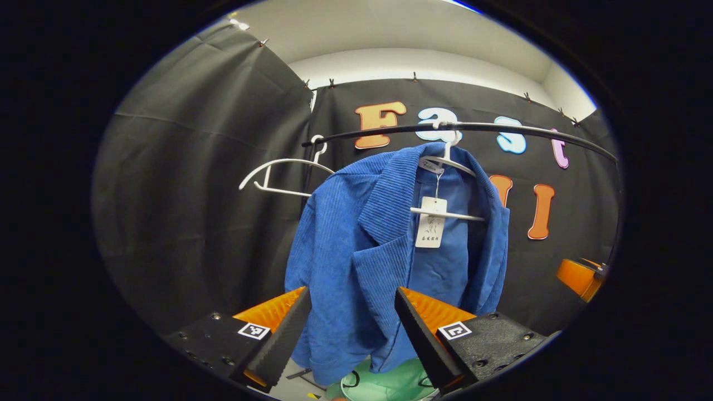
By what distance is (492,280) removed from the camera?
24.1 cm

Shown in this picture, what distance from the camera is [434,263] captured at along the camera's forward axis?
0.943 ft

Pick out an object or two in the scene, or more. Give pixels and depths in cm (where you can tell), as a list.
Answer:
- white hanger (447, 157)
- blue jacket (384, 262): 21.8 cm
- empty hanger (278, 175)
- collar (390, 195): 21.4 cm
- paper tag (430, 229): 27.9 cm
- black rail (501, 129)

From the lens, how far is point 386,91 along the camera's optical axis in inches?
33.03

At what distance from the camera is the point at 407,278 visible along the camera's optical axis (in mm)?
218

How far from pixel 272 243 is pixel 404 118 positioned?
3.158 ft

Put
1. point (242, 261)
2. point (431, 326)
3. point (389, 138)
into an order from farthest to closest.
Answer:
point (389, 138) > point (242, 261) > point (431, 326)

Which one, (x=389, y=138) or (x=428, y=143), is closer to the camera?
(x=428, y=143)

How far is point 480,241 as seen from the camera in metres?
0.278

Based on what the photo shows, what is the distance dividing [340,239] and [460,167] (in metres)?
0.239

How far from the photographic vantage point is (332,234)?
0.695ft

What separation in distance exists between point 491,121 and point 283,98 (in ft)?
3.554

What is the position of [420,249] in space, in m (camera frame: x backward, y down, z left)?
(-0.294, 0.093, -0.115)

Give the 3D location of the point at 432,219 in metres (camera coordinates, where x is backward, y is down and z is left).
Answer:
(-0.276, 0.030, -0.128)

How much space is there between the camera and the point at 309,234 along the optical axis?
0.235 m

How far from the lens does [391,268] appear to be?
0.707 feet

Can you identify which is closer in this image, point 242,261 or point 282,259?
point 242,261

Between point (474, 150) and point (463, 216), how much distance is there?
1.892 ft
